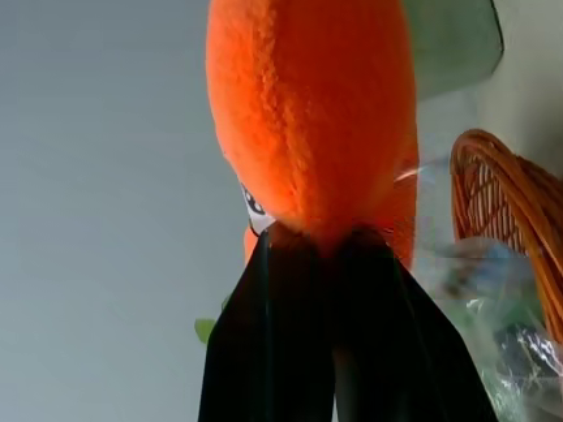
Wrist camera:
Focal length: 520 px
Depth estimate for the spot at 514,46, please. In inches, please. A rough figure will do. Format: JSON
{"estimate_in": 16}
Can you tell how far the spot at 26,219 is from the camera (inches)? A rough figure will do. Format: JSON
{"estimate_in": 30}
depth check: the spot at 562,370 beyond the spot at 248,146? Format: JSON
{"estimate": true}
please estimate depth for the spot at 325,190
In inches, please. A rough figure will do. Format: JSON
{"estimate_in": 3}
